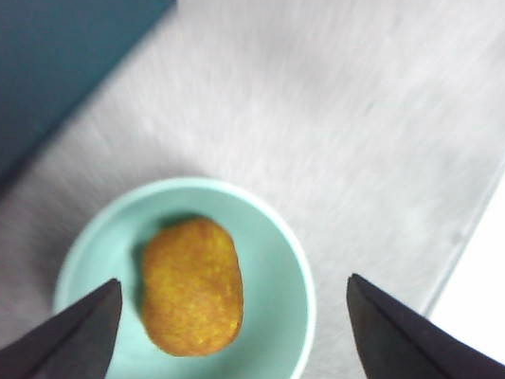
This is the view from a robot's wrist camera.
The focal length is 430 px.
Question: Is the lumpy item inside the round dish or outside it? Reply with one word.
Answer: Inside

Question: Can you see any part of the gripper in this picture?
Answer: Yes, its dark fingertips show at the bottom edge.

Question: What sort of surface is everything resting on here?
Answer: It's a mottled grey surface.

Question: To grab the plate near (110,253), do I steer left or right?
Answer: left

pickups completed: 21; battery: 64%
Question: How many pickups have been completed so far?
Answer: 21 pickups have been completed.

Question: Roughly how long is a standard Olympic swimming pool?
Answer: An Olympic swimming pool is 50 metres long.

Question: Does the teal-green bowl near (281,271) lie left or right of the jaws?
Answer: right

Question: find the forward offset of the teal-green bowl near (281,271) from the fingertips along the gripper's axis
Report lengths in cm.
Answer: 9.9

